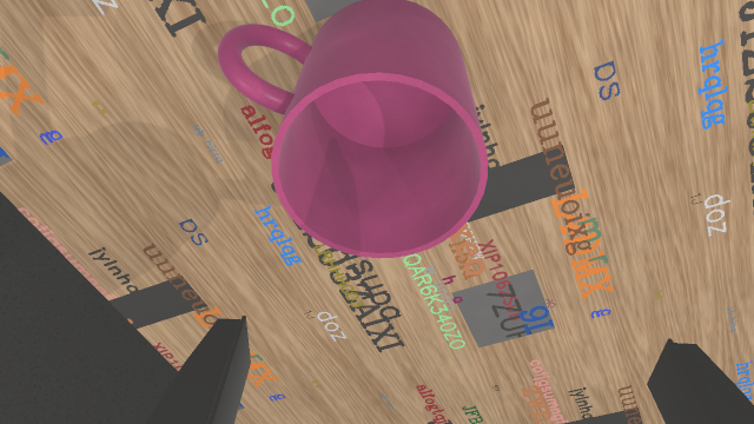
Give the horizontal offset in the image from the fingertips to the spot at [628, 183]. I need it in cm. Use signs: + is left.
-13.4
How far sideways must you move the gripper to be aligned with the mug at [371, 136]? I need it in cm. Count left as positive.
2.4
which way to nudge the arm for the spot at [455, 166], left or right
right
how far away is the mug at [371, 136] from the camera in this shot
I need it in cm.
32.6
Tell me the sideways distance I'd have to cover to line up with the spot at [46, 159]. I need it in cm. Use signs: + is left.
22.7
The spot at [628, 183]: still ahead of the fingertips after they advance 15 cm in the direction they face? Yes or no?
Yes.
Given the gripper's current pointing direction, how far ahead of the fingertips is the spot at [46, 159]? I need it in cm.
22.3
